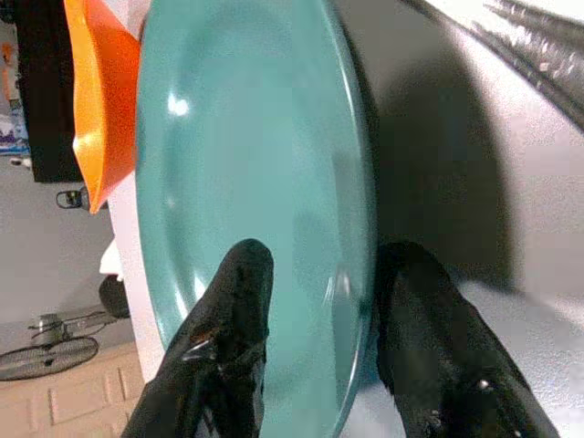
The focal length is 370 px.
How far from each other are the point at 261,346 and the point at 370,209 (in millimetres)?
33

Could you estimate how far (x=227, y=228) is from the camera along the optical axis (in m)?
0.188

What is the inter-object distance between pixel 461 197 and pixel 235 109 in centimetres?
10.4

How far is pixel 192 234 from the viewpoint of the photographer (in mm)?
222

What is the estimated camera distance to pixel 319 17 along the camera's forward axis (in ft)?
0.267

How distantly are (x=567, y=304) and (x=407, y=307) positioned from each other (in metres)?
0.033

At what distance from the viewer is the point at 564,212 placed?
0.071m

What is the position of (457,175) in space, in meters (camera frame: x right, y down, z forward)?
(0.039, -0.009, 0.087)

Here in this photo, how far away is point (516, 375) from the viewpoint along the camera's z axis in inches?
2.41

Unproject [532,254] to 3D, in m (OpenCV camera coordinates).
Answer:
(0.051, 0.008, 0.077)

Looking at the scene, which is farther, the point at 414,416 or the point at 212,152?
the point at 212,152

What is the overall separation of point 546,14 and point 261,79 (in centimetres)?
9.3

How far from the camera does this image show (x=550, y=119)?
0.230 feet

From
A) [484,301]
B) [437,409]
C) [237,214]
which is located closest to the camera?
[437,409]

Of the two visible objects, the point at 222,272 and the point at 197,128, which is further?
the point at 197,128

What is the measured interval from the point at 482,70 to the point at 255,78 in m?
0.087

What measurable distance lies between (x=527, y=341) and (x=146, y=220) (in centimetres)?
21.5

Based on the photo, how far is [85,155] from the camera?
356 mm

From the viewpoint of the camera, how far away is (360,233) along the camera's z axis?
0.075 meters

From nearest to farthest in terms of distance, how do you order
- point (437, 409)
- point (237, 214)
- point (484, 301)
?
point (437, 409) < point (484, 301) < point (237, 214)

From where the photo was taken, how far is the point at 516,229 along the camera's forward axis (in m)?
0.079

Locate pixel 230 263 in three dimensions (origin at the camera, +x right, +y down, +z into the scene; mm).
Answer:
(-14, 11, 85)

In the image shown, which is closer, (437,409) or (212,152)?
(437,409)
